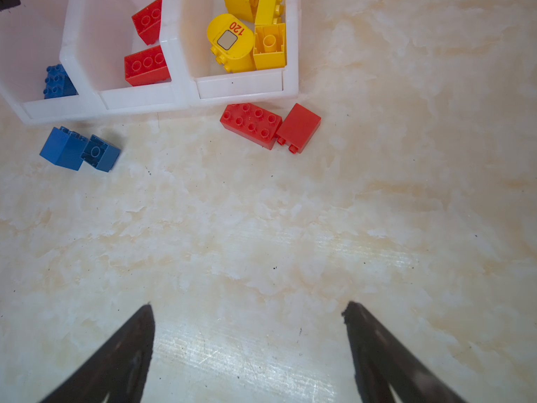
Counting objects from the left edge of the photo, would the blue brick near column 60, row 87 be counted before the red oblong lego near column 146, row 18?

yes

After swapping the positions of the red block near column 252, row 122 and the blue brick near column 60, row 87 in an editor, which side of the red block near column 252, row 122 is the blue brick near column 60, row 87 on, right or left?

right

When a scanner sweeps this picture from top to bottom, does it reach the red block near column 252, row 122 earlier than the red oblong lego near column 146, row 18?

no

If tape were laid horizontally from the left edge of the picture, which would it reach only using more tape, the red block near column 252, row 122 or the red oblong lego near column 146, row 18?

the red block

